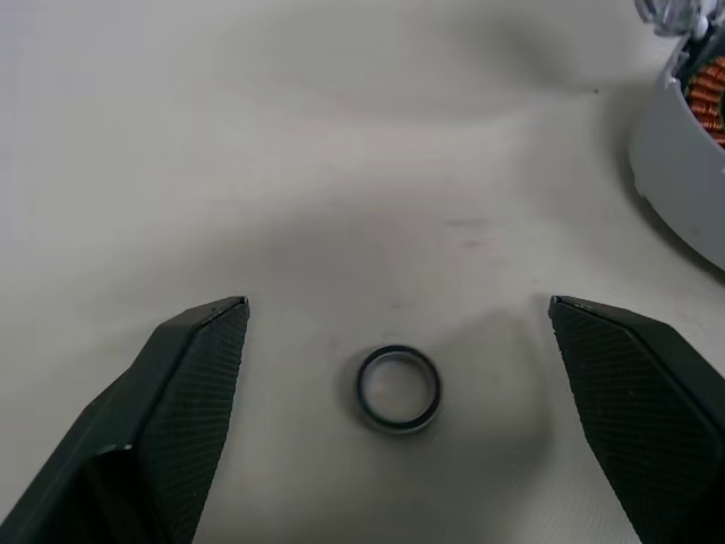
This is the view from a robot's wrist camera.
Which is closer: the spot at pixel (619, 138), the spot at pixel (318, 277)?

The spot at pixel (318, 277).

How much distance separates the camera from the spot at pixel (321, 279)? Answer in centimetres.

11.8 cm.

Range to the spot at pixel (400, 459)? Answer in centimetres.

9.4 cm.

